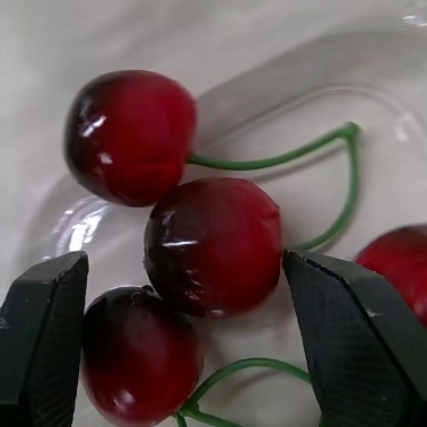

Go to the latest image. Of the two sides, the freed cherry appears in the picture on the left.
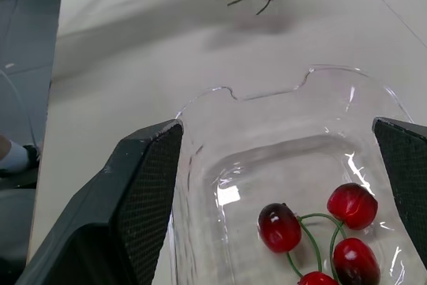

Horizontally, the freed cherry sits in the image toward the right.
